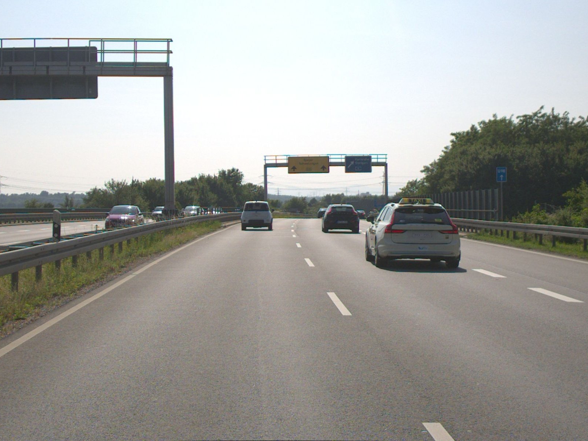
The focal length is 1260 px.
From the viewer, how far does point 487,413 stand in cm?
926

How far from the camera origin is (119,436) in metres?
8.18

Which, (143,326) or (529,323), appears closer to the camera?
(143,326)

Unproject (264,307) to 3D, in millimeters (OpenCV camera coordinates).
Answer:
(-411, 1228, 17828)

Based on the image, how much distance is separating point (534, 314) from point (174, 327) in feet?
17.6

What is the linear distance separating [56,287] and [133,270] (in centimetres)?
683

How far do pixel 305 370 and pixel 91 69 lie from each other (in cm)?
4082

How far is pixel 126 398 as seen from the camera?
385 inches

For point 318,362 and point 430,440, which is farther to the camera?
point 318,362

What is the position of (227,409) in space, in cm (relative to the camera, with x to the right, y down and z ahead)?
(-49, 138, 923)

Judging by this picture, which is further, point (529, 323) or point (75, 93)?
point (75, 93)

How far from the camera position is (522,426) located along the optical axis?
343 inches

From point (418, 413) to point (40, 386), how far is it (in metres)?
3.16

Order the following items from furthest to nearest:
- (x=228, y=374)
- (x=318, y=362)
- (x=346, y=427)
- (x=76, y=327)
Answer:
(x=76, y=327) > (x=318, y=362) > (x=228, y=374) > (x=346, y=427)

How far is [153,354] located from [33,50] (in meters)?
40.3

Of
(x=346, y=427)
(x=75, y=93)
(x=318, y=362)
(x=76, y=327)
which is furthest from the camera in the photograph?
(x=75, y=93)

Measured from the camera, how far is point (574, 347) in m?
13.6

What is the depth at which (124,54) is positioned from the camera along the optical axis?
51.3 metres

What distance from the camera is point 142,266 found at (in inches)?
1103

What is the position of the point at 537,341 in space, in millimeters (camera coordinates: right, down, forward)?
(2687, 1334, 13965)

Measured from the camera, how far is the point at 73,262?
23048 mm

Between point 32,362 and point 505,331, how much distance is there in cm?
601

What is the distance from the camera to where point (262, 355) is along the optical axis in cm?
1252
